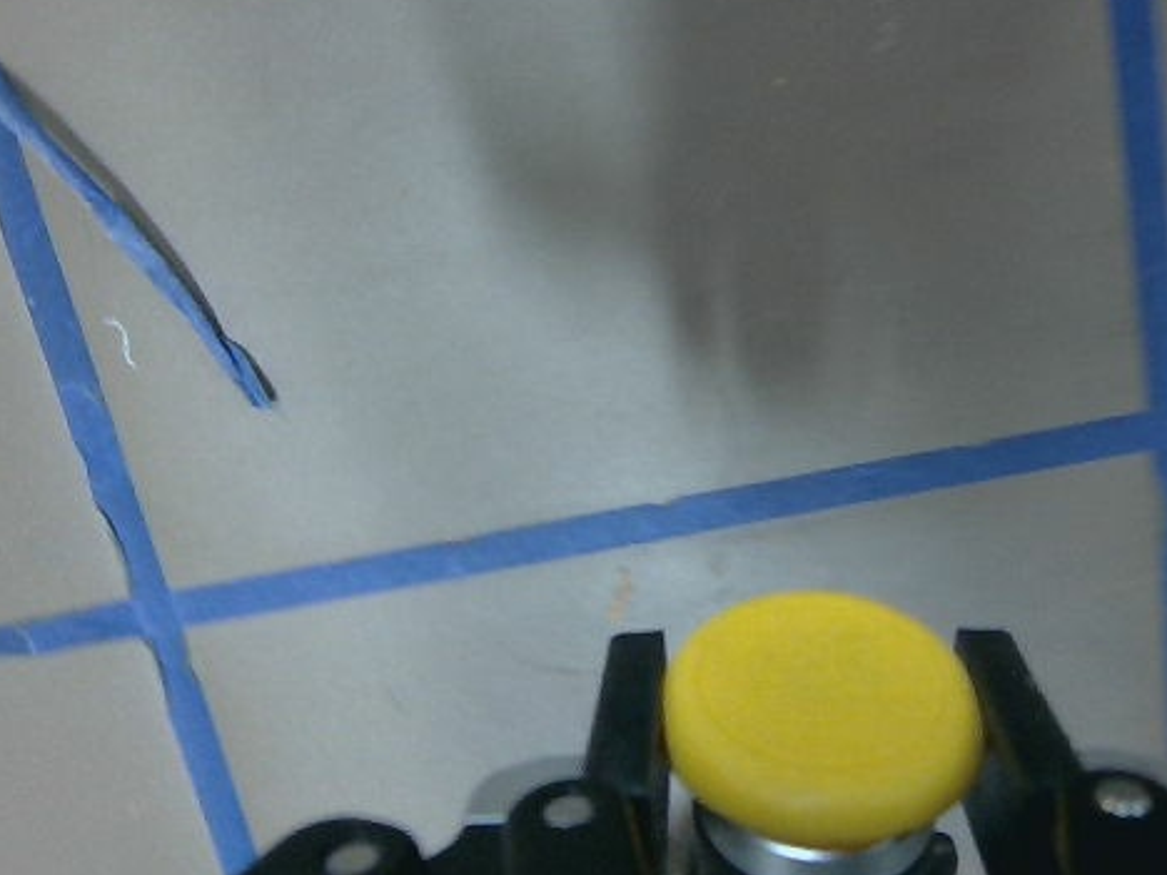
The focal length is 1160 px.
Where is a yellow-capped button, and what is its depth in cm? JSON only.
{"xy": [824, 719], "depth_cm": 13.7}
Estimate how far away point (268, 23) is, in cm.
23.9
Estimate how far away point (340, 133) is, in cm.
24.6
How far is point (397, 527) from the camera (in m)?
0.270
